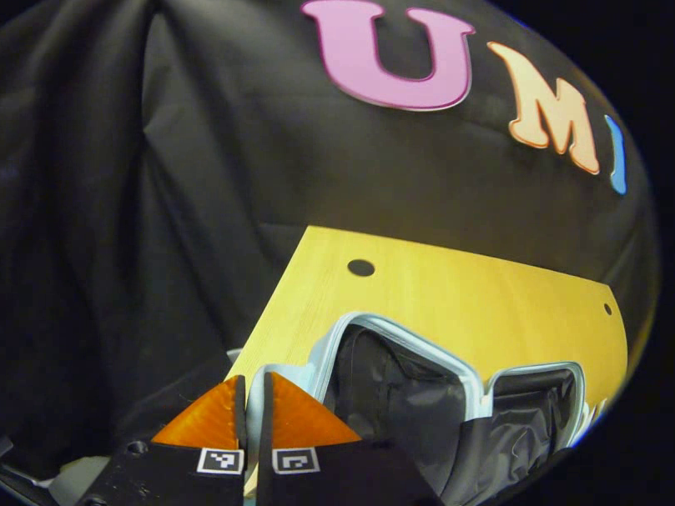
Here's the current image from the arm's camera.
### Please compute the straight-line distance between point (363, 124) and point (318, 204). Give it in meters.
0.166 m

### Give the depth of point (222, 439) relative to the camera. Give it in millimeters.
69 mm

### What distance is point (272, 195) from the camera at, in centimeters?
43.3 cm

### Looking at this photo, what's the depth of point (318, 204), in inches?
17.0 in

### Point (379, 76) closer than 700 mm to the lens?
Yes

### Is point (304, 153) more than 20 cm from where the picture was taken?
Yes

